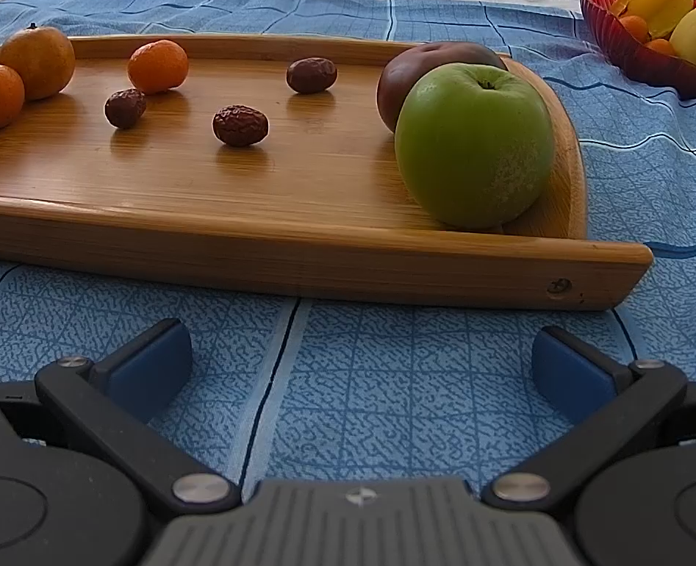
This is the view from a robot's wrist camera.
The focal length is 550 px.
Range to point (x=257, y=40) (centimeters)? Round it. ~36 cm.
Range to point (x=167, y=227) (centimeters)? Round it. ~16 cm.
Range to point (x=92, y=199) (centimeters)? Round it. ~21 cm.
